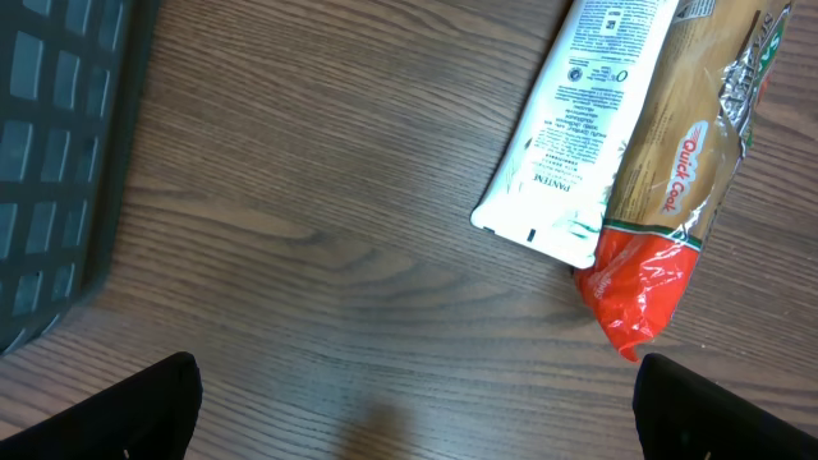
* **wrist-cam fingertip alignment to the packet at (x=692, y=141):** right by 6 inches; up by 1 inch
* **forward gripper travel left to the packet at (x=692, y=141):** 5 inches
